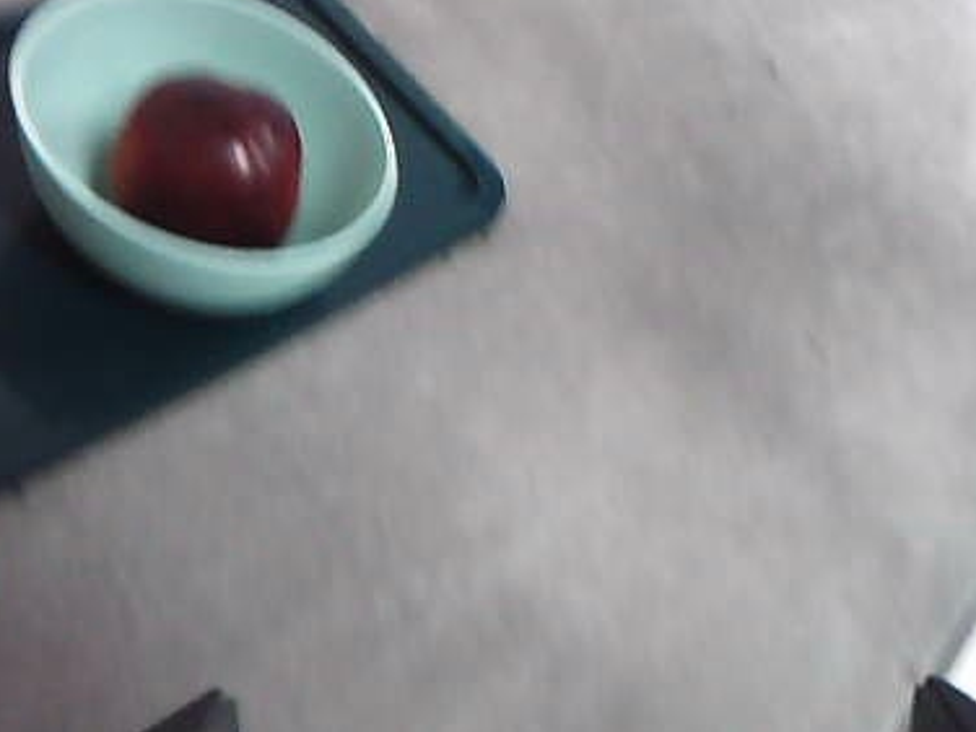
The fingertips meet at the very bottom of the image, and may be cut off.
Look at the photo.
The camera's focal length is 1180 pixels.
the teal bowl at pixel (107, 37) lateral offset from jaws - 0.162 m left
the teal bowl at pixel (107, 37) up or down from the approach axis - up
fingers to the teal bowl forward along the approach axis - 0.321 m
